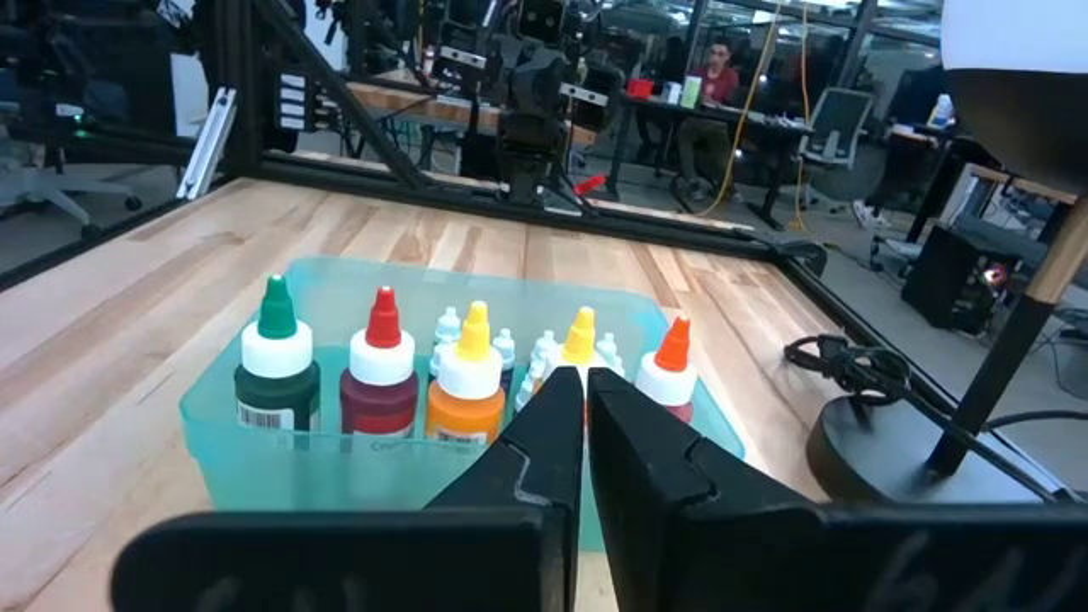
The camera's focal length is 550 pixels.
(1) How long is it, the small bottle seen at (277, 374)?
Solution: 60mm
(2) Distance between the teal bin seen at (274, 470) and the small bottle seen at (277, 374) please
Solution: 39mm
